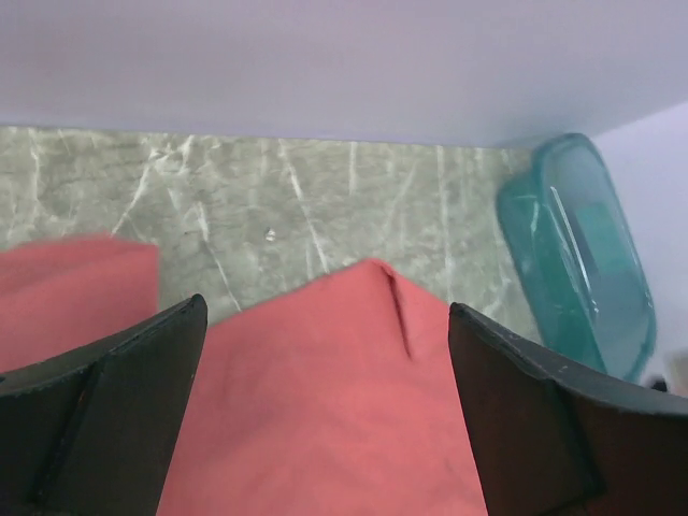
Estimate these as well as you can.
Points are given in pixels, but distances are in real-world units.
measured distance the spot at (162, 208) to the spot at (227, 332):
10.8 centimetres
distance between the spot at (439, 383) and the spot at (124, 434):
41.4 centimetres
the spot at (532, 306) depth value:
61.1 centimetres
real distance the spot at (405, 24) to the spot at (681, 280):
66.2 centimetres
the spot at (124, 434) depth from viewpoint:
9.6 centimetres
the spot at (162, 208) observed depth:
31.9 centimetres
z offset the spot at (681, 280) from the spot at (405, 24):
39.2 centimetres
